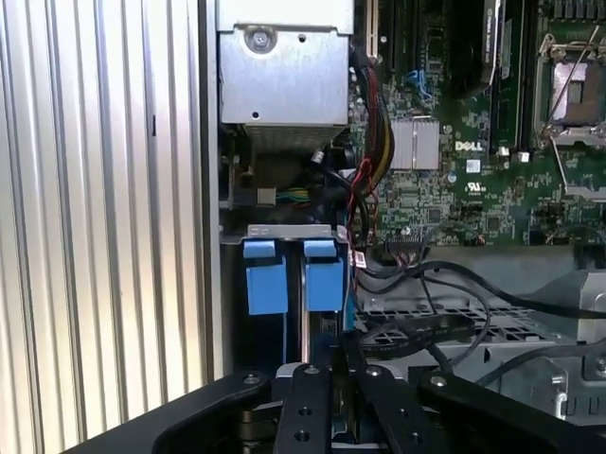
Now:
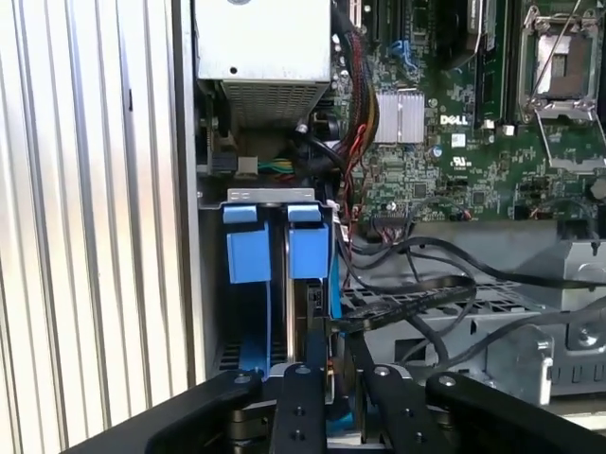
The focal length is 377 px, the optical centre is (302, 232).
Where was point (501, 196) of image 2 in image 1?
[516, 221]
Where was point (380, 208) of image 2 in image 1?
[394, 233]
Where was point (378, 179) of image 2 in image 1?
[393, 204]
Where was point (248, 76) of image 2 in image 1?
[269, 120]
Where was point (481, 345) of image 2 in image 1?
[495, 374]
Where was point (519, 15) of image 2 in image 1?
[534, 44]
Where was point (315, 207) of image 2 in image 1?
[331, 243]
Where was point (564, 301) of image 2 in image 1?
[580, 331]
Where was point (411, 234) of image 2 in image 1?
[425, 258]
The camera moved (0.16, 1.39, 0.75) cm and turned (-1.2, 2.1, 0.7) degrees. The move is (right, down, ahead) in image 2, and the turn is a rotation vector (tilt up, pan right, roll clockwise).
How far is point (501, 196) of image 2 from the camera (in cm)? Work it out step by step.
In image 1: (516, 221)
Lens distortion: small
Without the rotation = (516, 221) rotated by (1.2, -2.1, -0.7) degrees = (498, 211)
Disparity in y = 211 - 196 = 15 px
Pixels from centre = 211 - 232 = -21 px
Depth = (focal length * move down - pixels from centre * move ahead) / disparity = (377 * 1.39 - (-21) * 0.75) / 15 = (524.03 - (-15.75)) / 15 = 539.78 / 15 = 36.0 cm
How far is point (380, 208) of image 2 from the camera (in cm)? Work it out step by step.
In image 1: (394, 233)
Lens distortion: small
Without the rotation = (394, 233) rotated by (1.2, -2.1, -0.7) degrees = (379, 224)
Disparity in y = 224 - 208 = 16 px
Pixels from centre = 224 - 232 = -8 px
Depth = (focal length * move down - pixels from centre * move ahead) / disparity = (377 * 1.39 - (-8) * 0.75) / 16 = (524.03 - (-6)) / 16 = 530.03 / 16 = 33.1 cm
